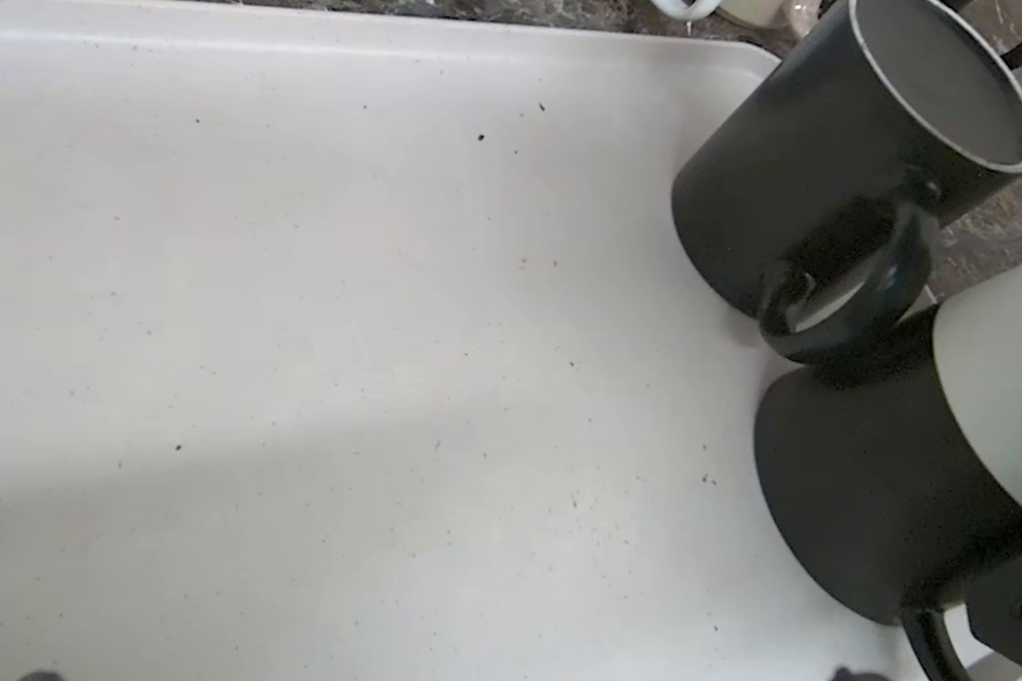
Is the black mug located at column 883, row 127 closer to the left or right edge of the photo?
right
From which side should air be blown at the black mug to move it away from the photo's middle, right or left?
left
